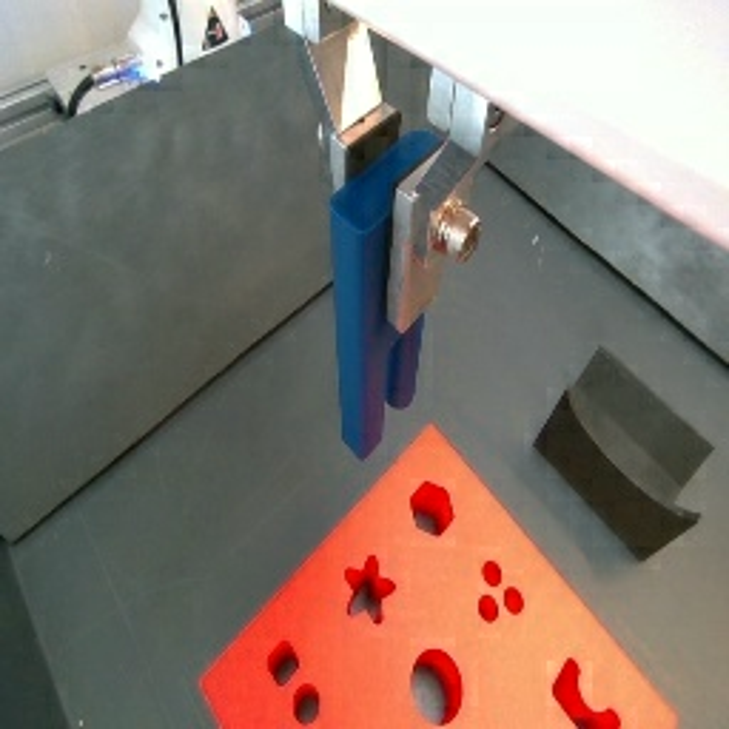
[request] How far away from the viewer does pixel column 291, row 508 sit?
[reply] The depth is 401 millimeters.
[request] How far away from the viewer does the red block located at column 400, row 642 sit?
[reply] The depth is 311 millimeters.
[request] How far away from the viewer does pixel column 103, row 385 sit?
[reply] The depth is 393 millimeters.
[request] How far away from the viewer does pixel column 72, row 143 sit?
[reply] The depth is 366 millimeters.
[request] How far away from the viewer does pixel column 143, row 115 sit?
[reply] The depth is 394 millimeters.
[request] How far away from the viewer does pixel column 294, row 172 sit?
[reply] The depth is 479 millimeters.
